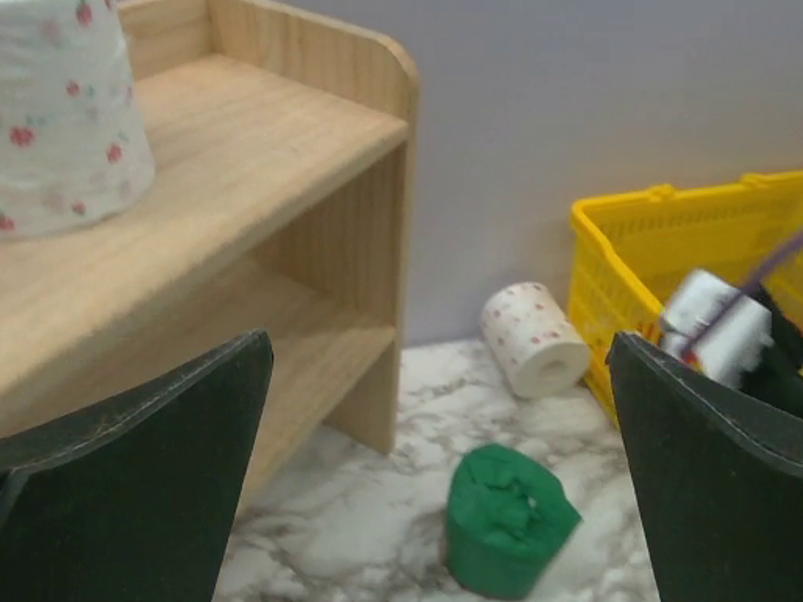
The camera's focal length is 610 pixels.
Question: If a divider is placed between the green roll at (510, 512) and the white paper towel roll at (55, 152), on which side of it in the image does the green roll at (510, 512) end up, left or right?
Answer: right

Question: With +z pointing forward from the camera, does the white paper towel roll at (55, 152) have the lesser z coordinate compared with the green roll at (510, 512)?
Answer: yes

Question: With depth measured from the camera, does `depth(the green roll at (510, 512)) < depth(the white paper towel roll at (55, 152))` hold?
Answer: no

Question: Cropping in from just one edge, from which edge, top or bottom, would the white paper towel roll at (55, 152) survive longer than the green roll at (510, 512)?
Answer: bottom

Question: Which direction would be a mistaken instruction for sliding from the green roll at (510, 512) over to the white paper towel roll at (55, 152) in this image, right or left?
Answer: right

